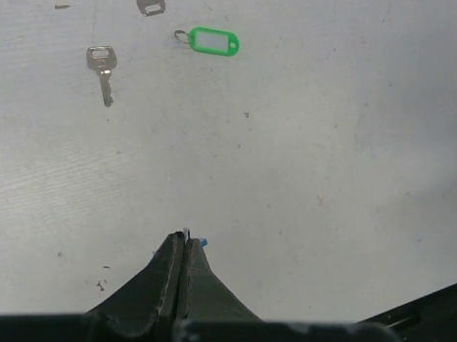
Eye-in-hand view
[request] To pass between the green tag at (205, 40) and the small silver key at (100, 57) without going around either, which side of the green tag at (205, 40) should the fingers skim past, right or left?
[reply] left
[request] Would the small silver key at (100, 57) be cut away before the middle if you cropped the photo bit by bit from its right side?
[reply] no
